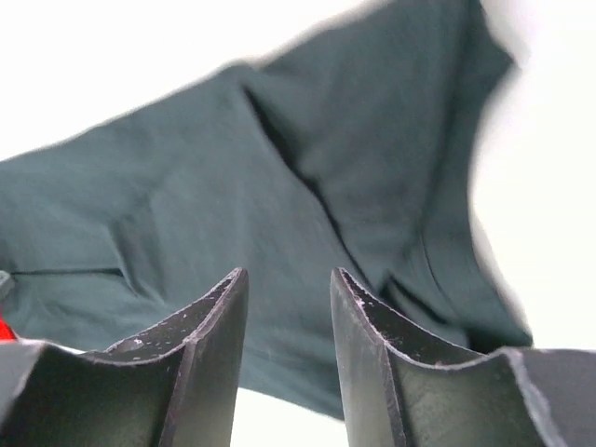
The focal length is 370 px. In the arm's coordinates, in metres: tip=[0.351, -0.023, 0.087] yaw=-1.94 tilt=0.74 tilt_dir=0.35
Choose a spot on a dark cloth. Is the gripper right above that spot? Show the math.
Dark cloth: at (309, 163)
Where the gripper would land: (346, 233)
Offset right in the image ≈ -0.023 m
Offset up in the image ≈ 0.035 m
Image right, in the arm's axes = (cos(yaw), sin(yaw)) = (cos(-1.94), sin(-1.94)) = (-0.361, -0.933)
Image up, in the arm's axes = (-sin(yaw), cos(yaw)) = (0.933, -0.361)
Move = offset right · image right + offset up · image up = -0.023 · (-0.361, -0.933) + 0.035 · (0.933, -0.361) = (0.041, 0.009) m
Target = tip + move = (0.351, -0.023) + (0.041, 0.009) = (0.392, -0.014) m
Length of the move = √(0.041² + 0.009²) = 0.042 m
Lined up (within 0.02 m)? 0.042 ≥ 0.02, so no
